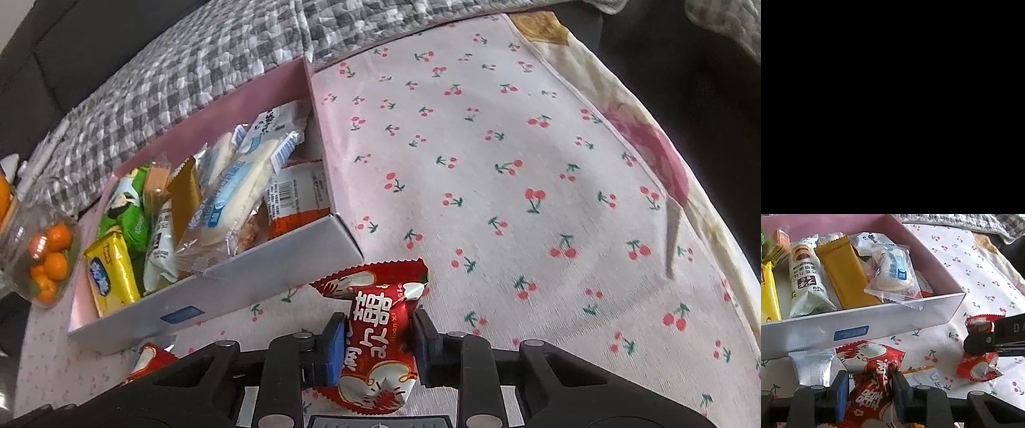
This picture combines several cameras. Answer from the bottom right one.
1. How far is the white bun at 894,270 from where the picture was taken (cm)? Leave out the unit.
22.7
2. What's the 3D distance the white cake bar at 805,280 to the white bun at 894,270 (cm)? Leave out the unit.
8.3
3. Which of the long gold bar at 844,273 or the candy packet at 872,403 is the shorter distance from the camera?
candy packet
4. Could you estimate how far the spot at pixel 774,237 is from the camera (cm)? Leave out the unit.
24.8
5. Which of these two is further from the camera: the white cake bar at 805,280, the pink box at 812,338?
white cake bar
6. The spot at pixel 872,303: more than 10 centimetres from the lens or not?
Yes
